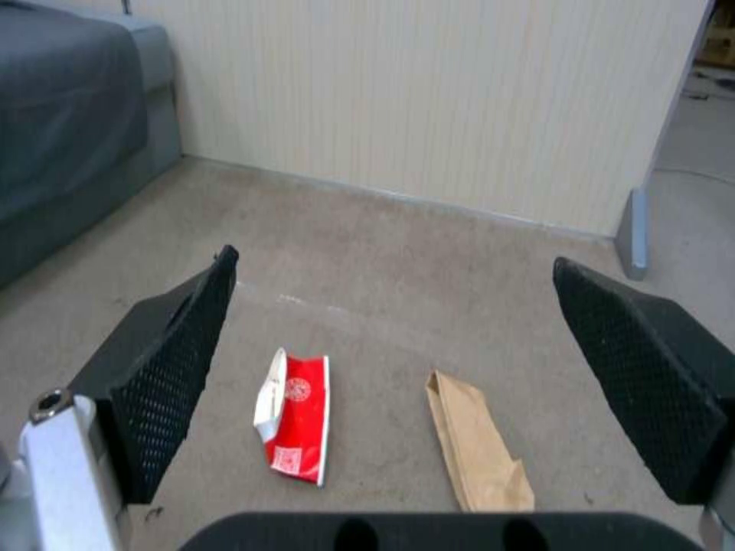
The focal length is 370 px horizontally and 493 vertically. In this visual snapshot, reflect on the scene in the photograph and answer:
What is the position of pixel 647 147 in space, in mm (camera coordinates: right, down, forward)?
(654, -225, 871)

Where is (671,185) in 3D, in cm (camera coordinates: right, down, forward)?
(103.0, -22.8, 126.1)

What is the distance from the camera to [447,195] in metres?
1.013

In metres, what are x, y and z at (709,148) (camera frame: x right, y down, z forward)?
(1.443, -0.401, 1.573)

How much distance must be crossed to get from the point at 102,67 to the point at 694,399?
39.44 inches

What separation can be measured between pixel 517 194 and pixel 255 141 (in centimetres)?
72.8

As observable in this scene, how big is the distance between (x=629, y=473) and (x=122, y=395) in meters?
0.632

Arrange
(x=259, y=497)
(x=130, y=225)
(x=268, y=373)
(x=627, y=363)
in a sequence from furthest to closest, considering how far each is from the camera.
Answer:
(x=130, y=225) > (x=268, y=373) > (x=259, y=497) > (x=627, y=363)

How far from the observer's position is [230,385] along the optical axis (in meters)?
0.574

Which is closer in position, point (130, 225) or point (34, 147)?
point (34, 147)

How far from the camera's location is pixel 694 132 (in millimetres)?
1724

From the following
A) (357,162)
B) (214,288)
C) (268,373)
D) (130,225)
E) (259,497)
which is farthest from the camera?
(357,162)

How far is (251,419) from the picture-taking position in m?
0.537

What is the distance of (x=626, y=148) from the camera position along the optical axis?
2.890 ft

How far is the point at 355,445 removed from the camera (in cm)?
51.8

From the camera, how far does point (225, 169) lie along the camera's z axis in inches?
43.39

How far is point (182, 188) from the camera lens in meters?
1.003

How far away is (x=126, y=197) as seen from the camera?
0.936 metres

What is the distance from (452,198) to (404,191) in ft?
0.431

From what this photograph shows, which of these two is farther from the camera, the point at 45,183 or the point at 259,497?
the point at 45,183

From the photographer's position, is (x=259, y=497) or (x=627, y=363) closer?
(x=627, y=363)

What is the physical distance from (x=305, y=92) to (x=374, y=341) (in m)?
0.581

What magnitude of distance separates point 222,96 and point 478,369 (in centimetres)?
86.9
